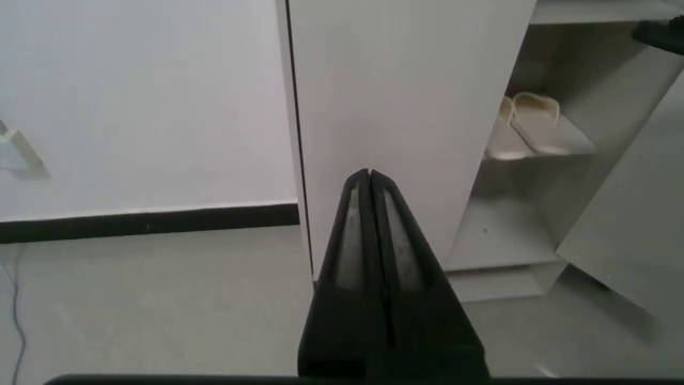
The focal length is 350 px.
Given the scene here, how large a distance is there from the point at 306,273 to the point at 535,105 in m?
0.572

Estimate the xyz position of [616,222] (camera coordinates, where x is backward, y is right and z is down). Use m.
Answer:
(-0.561, 0.443, 0.043)

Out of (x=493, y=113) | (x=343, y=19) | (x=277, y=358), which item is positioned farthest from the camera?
(x=277, y=358)

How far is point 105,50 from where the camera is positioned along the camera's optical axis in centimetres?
58.9

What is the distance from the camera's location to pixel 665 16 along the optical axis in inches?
16.62

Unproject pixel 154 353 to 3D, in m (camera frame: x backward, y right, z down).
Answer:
(-0.683, -0.367, 0.309)

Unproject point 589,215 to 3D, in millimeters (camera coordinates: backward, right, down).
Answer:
(-585, 417, 32)

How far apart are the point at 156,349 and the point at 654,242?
2.914ft

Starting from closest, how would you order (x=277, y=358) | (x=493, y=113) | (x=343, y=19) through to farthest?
1. (x=343, y=19)
2. (x=493, y=113)
3. (x=277, y=358)

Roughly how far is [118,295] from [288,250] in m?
0.382

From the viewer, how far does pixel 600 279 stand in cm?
62.1

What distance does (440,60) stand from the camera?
364 mm

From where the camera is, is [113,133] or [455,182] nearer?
[455,182]

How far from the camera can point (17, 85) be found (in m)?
0.615

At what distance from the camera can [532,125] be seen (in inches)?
23.67

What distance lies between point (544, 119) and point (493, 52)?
319 millimetres

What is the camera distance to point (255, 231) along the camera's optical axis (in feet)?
2.871

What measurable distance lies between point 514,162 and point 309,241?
57.3 cm

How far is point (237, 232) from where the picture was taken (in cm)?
87.1

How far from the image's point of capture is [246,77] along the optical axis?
64.2 cm

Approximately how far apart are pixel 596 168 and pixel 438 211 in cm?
29.5

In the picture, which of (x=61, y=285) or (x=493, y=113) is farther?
(x=61, y=285)
